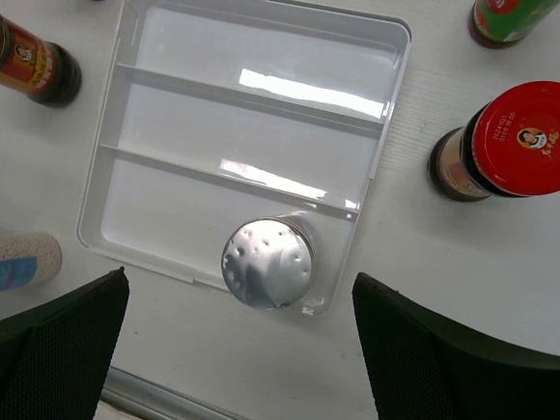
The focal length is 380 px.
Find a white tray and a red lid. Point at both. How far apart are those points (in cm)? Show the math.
White tray: at (247, 111), depth ≈ 37.9 cm
Red lid: at (518, 142), depth ≈ 21.9 cm
Offset across the image ≈ 17.6 cm
Depth offset = 37.9 − 21.9 = 16.0 cm
Straight-line distance = √(offset across the image² + depth offset²) = √(17.6² + 16.0²) = 23.8 cm
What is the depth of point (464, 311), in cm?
35.5
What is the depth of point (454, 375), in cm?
7.4
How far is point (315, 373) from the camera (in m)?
0.388
